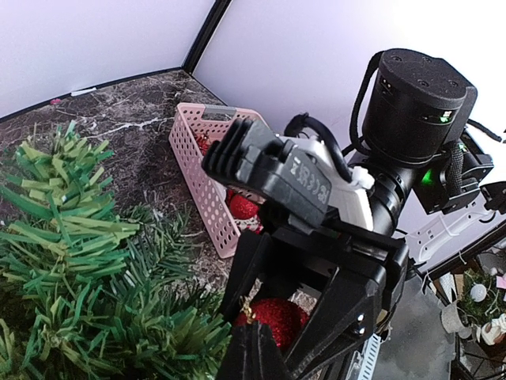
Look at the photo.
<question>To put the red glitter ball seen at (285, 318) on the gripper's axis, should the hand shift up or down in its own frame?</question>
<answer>Down.</answer>
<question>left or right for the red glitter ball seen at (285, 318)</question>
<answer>Right for the red glitter ball seen at (285, 318).</answer>
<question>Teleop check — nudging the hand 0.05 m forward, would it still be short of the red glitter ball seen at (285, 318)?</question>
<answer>No.</answer>
